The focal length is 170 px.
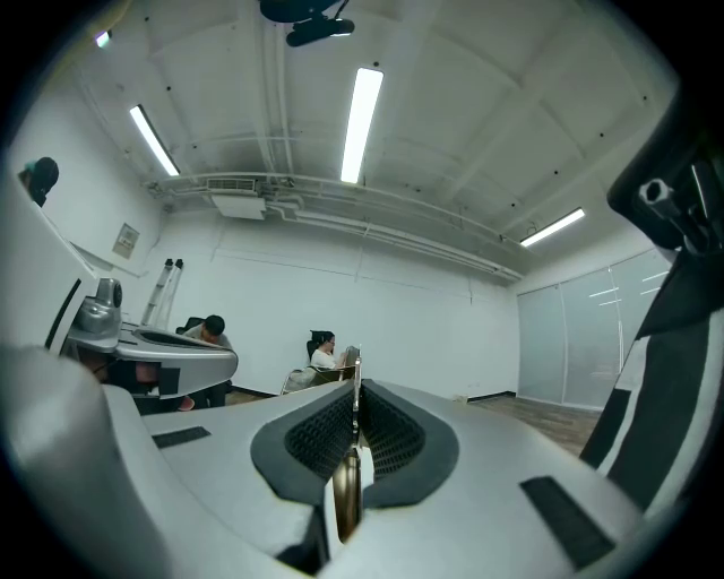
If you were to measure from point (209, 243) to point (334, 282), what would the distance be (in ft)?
7.703

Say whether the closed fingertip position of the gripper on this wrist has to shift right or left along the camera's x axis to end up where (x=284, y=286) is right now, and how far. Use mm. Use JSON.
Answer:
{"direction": "left", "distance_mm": 1194}

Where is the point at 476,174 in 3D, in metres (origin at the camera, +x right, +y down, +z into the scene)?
(1.834, -1.909, 2.128)

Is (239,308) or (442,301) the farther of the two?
(442,301)

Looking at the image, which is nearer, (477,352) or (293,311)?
(293,311)

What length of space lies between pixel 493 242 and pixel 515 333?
223.4cm

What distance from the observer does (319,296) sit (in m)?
2.564

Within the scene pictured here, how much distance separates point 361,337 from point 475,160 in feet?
10.443

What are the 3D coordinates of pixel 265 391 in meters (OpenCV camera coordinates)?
(-1.410, 1.430, 2.071)

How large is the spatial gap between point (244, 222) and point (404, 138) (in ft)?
9.516

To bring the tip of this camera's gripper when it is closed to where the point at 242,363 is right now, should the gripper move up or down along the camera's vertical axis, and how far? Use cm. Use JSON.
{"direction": "down", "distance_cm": 97.5}

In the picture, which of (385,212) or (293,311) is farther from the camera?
(385,212)

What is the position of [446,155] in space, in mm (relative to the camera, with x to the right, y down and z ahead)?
(1229, -2033, 1974)

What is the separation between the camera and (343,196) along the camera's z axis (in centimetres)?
244.5

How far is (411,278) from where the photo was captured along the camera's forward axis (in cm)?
298.8

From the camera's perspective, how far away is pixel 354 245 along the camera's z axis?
2.907m

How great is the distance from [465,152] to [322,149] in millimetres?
2062

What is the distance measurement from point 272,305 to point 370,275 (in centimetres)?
162.5

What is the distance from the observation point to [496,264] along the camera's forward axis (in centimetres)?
281.2

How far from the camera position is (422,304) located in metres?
2.915

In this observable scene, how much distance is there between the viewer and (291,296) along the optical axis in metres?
2.466

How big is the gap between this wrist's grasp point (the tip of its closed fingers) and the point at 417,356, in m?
2.914

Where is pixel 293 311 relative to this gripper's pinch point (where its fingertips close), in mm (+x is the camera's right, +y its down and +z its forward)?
(-1023, 225, 2320)

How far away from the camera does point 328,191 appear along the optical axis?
2404mm

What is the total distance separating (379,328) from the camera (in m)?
2.654
